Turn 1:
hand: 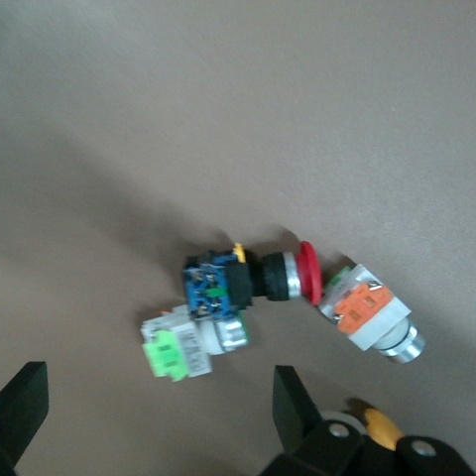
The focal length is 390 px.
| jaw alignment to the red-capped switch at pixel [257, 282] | Right: 2 inches; up: 1 inch |
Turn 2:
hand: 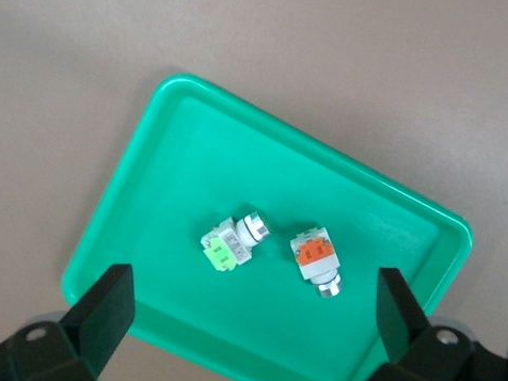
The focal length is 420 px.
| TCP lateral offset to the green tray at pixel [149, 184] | Left: 5 inches |
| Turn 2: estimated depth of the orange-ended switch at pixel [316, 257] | 15 inches |
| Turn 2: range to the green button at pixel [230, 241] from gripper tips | 9 inches |
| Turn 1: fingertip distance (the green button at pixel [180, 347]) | 3 inches |
